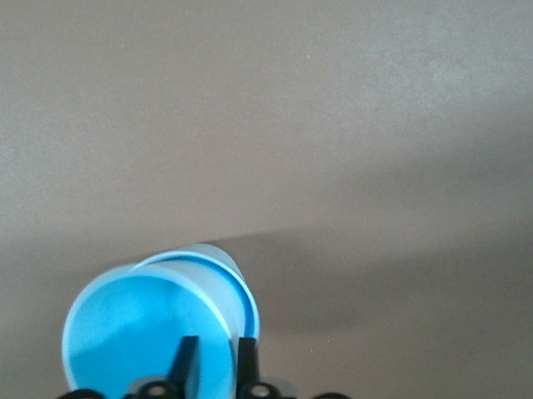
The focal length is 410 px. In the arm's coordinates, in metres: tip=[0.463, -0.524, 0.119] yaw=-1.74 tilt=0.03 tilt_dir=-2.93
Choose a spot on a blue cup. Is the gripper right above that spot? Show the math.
Blue cup: pixel (129, 318)
Where the gripper would land: (219, 357)
Gap right in the picture ≈ -0.045 m
Gap up in the picture ≈ 0.012 m
Picture right, in the arm's axes = (cos(yaw), sin(yaw)) = (cos(-1.74), sin(-1.74)) = (-0.168, -0.986)
Picture up, in the arm's axes = (-sin(yaw), cos(yaw)) = (0.986, -0.168)
Move = gap right × picture right + gap up × picture up = -0.045 × (-0.168, -0.986) + 0.012 × (0.986, -0.168) = (0.019, 0.042) m
Target = tip + move = (0.463, -0.524) + (0.019, 0.042) = (0.482, -0.482) m
Length of the move = √(0.019² + 0.042²) = 0.046 m
Lined up (within 0.02 m)? 0.046 ≥ 0.02, so no
